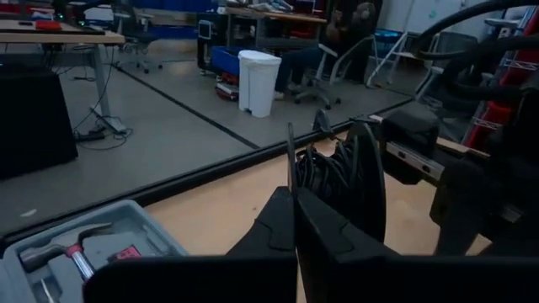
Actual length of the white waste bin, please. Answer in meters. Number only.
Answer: 0.61
